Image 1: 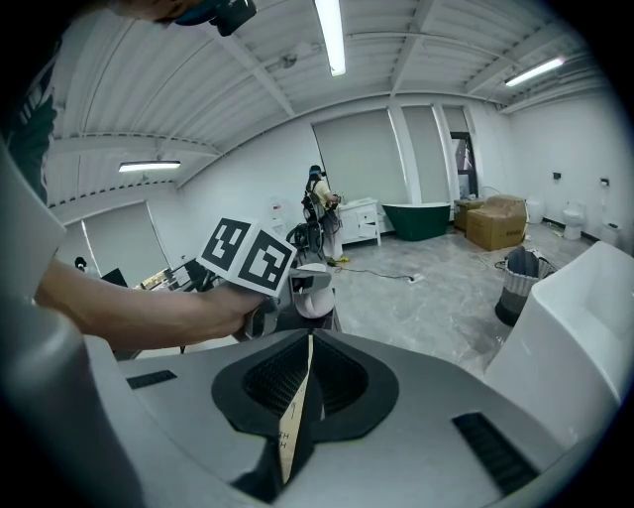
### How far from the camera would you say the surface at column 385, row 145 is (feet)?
7.7 feet

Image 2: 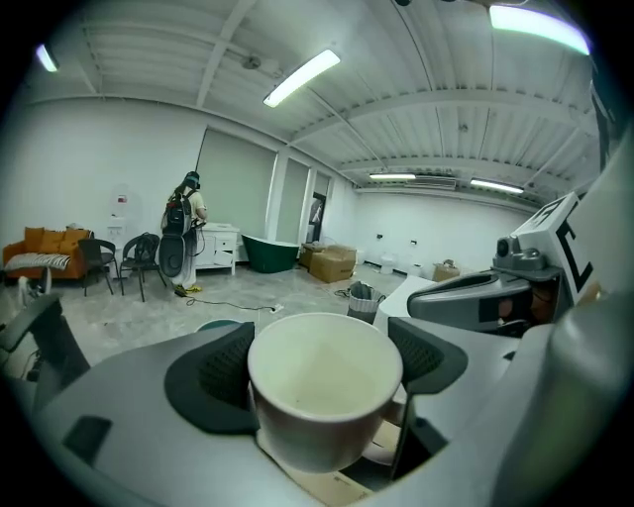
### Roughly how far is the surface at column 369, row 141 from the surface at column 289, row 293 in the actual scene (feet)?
10.3 feet

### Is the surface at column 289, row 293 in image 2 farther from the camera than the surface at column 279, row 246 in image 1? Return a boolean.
true

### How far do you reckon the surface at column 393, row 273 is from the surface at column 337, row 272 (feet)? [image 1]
2.4 feet

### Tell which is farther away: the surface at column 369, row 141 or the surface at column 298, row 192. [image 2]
the surface at column 298, row 192

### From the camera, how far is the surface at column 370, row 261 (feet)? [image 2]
16.3 feet

